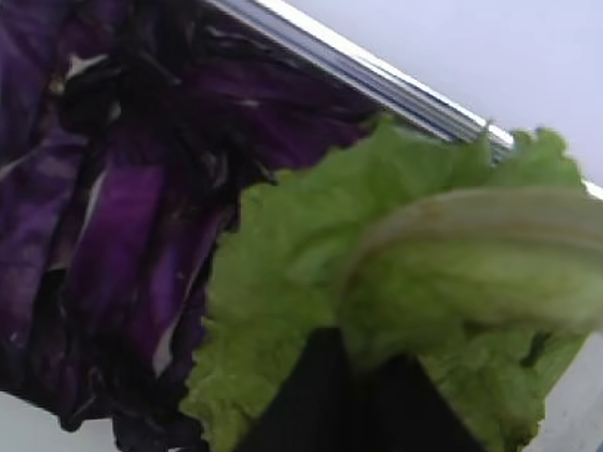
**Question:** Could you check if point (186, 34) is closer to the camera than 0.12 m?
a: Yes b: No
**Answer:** b

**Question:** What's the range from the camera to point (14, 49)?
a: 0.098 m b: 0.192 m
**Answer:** b

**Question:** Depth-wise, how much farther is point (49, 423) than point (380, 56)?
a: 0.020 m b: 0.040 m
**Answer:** b

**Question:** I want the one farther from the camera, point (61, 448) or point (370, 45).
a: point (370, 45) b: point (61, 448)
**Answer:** b

